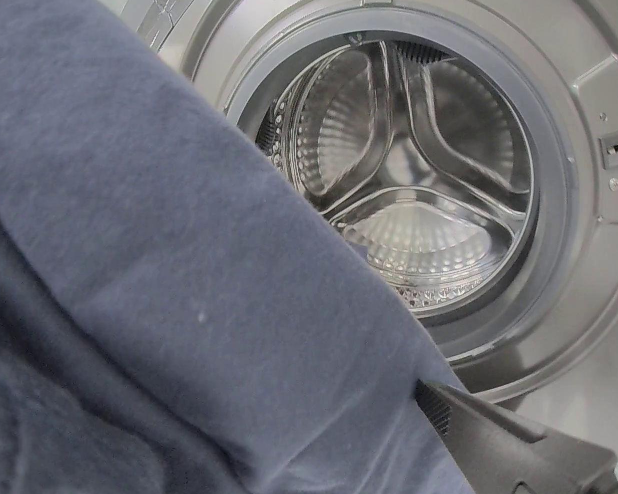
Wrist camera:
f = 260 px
> Looking at this photo, what's the depth of the steel drum located at 409,187, in inches? Round it. Tell me briefly.
Roughly 18 in from the viewpoint.
> How do pixel 493,391 and pixel 435,80 compare, which is closer to the camera? Tell me briefly.
The closer one is pixel 493,391.
> Quick check: how far is pixel 280,78 from the steel drum located at 409,187, in inches? Round it. Tell me briefly.
Looks like 13 in.
> How long would a straight line from pixel 473,108 to pixel 435,80 be, in inches? Round it. Tell me briefly.
Around 3 in, point to point.
> Tell me the distance from the viewpoint to pixel 280,78. [inches] Round it. Tell me briefly.
Looks like 8 in.
> Estimate, in the real 3D scene, the distance from pixel 184,67 to pixel 493,391. [inches] Round it. Tell me briefly.
Close to 18 in.
> Report the depth value at pixel 473,108. [inches] Round it. Tell me briefly.
14 in from the camera.
